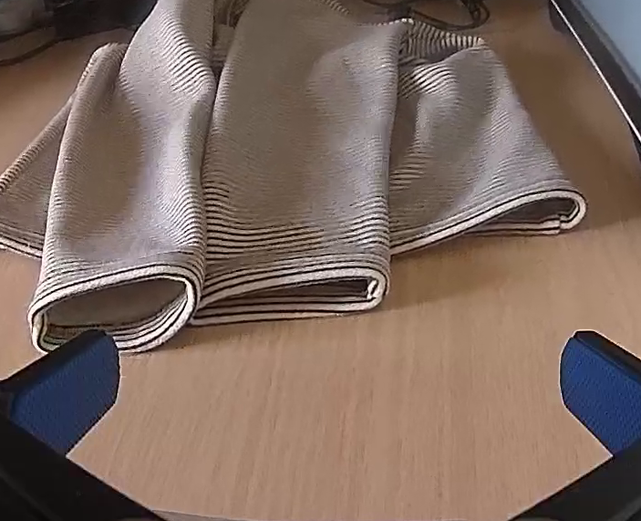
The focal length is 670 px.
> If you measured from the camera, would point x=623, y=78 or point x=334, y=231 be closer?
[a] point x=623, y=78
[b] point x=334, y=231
[b] point x=334, y=231
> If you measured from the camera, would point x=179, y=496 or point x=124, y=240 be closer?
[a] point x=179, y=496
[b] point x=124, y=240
[a] point x=179, y=496
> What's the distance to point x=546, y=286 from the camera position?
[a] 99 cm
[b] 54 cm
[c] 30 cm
[c] 30 cm
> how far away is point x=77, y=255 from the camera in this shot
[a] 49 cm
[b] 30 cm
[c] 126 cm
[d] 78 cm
[b] 30 cm
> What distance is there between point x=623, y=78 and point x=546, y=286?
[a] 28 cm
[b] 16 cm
[b] 16 cm
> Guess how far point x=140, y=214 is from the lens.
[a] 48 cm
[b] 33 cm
[b] 33 cm
